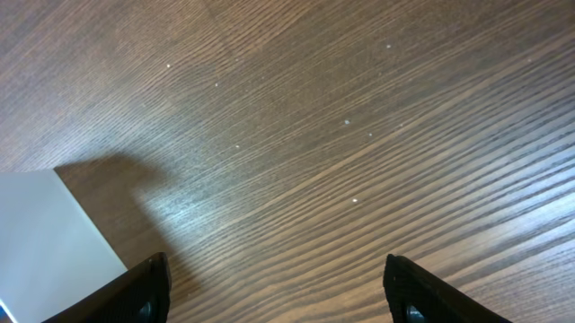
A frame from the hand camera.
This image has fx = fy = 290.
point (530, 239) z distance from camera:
23.0 cm
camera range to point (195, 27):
26.1 cm
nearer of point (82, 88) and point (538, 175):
Point (538, 175)
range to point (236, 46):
25.6 cm
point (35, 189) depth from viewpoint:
28.4 cm
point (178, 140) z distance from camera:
27.8 cm
